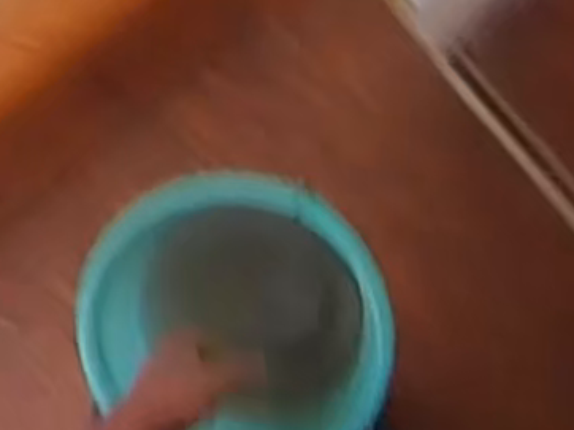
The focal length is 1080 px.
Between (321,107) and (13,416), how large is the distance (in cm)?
62.5

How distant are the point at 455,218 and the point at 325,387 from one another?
1.796ft

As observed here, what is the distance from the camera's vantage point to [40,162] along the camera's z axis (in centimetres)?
146.9

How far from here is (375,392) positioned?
3.202ft

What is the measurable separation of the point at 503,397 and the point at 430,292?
0.594 ft

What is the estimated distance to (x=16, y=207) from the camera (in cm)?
148.0

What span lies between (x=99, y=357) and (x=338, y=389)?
0.241m

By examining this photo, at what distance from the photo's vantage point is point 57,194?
4.893 feet

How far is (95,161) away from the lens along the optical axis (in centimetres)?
150.6

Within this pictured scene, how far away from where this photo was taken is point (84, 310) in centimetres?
100.8

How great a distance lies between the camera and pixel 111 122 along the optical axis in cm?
149.9

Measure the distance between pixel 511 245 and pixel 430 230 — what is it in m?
0.113

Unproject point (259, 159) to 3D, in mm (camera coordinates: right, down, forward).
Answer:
(-41, -80, 1570)

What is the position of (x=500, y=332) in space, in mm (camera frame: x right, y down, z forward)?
(303, 169, 1587)

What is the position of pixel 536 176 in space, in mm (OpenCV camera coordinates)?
(330, -50, 1492)

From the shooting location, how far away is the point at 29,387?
1520mm

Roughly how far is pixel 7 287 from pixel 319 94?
0.519 m

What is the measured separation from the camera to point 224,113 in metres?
1.546
